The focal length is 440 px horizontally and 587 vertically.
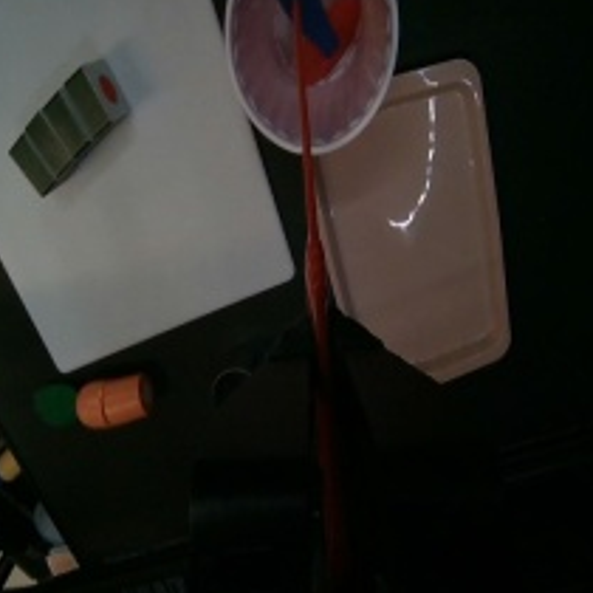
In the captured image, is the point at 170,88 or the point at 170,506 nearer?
the point at 170,88

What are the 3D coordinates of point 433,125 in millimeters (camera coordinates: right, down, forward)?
(124, -115, 394)

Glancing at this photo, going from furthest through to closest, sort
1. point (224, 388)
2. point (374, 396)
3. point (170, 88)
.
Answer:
1. point (224, 388)
2. point (170, 88)
3. point (374, 396)

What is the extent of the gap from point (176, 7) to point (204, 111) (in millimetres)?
68

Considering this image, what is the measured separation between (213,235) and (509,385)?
1.088 feet

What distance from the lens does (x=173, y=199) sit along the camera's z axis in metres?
0.43

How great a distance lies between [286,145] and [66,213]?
0.26 metres

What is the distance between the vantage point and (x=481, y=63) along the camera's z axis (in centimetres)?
37.8

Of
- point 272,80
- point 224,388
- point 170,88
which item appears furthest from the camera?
point 224,388

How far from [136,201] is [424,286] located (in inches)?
11.44

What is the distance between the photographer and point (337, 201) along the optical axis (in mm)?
418

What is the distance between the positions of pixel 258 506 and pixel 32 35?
0.44 meters

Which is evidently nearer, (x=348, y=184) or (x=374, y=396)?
(x=374, y=396)

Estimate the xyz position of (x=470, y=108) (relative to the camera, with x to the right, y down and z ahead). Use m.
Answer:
(0.155, -0.125, 0.387)

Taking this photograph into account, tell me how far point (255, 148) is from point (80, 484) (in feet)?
1.23

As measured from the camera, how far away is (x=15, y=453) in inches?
20.69

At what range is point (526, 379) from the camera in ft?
1.52

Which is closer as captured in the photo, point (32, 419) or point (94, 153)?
point (94, 153)

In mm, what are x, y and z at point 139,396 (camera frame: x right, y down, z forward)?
(-162, 78, 459)

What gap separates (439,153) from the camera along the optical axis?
40.1 cm

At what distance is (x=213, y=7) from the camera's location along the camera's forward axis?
14.76 inches

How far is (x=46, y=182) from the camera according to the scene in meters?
0.38

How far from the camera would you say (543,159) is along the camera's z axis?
0.40 m
